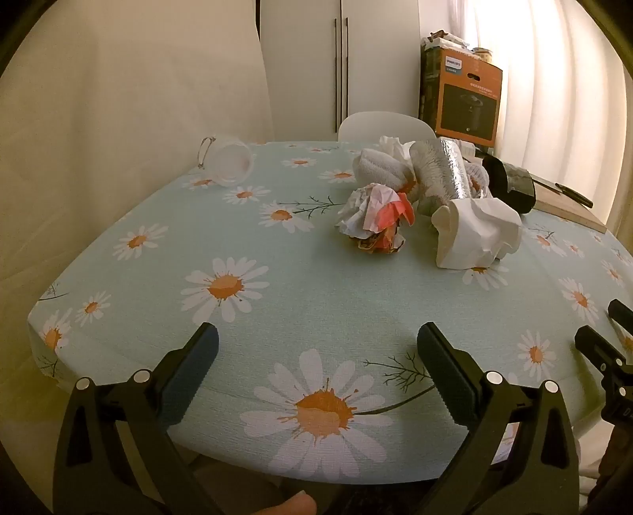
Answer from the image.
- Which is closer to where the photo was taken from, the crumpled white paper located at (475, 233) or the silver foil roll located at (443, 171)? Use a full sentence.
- Between the crumpled white paper located at (475, 233) and the silver foil roll located at (443, 171), the lens is nearest to the crumpled white paper.
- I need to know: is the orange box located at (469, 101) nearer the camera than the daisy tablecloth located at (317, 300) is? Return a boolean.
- false
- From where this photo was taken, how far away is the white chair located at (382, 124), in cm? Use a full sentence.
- The distance from the camera to the white chair located at (382, 124) is 84.0 centimeters.
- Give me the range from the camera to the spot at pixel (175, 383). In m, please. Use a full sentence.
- The depth of the spot at pixel (175, 383) is 0.068 meters.
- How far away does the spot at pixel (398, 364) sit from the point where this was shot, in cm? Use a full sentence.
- Along the camera's viewing axis, the spot at pixel (398, 364) is 10.5 centimeters out.
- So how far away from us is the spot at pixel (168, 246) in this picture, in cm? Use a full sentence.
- The spot at pixel (168, 246) sits 19.0 centimeters from the camera.
